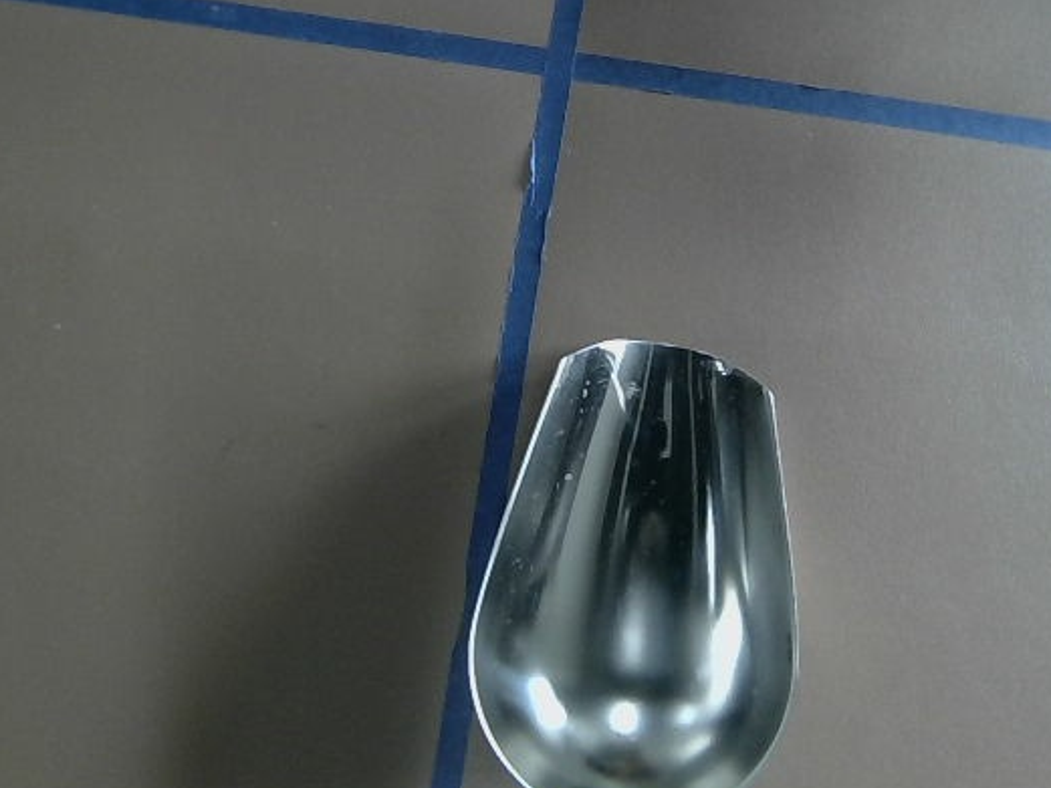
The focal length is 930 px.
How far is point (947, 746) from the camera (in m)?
0.318
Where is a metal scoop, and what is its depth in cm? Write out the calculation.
Pixel: (634, 647)
Endpoints: (481, 595), (793, 595)
Size in pixels = 793 − 481 = 312 px
Physical size ≈ 10.1 cm
Distance = focal length × physical size / size in pixels = 930 × 10.1 / 312 = 30.1 cm
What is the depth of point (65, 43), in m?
0.329
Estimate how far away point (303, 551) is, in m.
0.320
